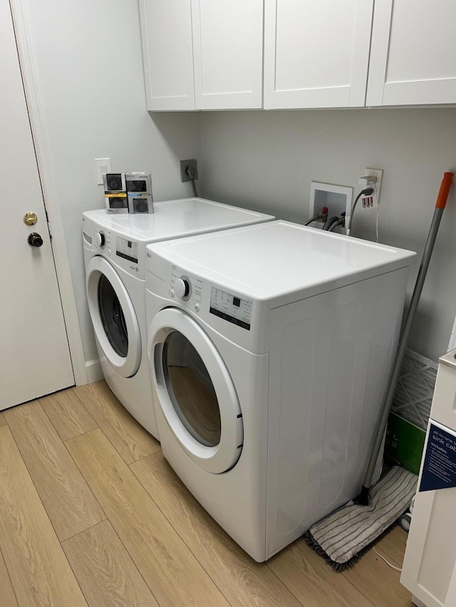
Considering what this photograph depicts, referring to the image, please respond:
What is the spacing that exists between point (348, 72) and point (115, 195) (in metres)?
1.12

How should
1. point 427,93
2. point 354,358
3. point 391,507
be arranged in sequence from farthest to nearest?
point 391,507 → point 354,358 → point 427,93

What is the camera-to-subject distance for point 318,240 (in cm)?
151

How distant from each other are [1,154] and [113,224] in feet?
1.75

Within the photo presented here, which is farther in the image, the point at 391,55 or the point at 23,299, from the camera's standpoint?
the point at 23,299

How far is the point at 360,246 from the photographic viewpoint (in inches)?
56.3

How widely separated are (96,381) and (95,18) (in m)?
1.69

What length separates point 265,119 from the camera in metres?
1.91

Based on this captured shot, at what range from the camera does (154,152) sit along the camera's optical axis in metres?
2.20

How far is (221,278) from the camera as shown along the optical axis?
116 cm

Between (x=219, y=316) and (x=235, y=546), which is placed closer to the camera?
(x=219, y=316)

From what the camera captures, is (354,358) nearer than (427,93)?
No

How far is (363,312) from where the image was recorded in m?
1.26

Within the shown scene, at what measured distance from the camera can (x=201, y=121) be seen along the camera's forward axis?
7.58ft

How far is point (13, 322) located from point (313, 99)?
1581 millimetres

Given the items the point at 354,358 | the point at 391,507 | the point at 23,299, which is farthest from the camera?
the point at 23,299

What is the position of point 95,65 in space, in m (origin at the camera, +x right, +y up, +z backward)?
(-0.57, 1.03, -1.92)

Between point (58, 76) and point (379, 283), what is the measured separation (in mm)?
1552

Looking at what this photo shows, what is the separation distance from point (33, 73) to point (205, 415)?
150 cm

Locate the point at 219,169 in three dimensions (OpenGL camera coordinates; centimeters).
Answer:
(-5, 69, -227)

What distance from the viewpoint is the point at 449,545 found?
1066mm

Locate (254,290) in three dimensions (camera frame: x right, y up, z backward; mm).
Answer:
(62, 31, -1069)

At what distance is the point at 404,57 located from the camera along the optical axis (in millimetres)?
1083
